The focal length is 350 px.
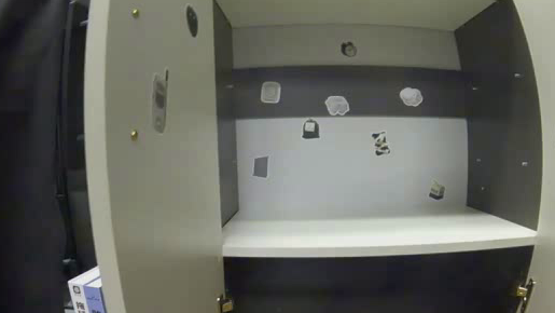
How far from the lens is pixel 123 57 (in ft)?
0.628

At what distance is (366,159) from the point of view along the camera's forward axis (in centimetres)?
67.7

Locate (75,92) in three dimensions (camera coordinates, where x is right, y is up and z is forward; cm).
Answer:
(-47.6, 19.2, 71.9)

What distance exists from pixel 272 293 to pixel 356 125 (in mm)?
418

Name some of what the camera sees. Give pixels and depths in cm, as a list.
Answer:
- white cabinet (372, 235): 45.3 cm

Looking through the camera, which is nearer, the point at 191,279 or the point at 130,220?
the point at 130,220

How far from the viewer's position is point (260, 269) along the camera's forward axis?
2.179 ft

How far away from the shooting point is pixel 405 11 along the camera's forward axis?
59.6cm

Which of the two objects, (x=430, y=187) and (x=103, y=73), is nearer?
(x=103, y=73)

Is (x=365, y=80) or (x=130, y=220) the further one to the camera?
(x=365, y=80)

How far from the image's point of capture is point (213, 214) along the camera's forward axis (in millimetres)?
381

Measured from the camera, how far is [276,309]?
57.4 cm

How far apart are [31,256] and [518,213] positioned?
3.185 ft

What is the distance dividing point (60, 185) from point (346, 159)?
0.649m

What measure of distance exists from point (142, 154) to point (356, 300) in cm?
55.5

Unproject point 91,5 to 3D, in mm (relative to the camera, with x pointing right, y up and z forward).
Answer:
(-105, 107, 166)

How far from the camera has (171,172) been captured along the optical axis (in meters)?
0.264

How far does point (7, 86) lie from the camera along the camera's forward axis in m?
0.556
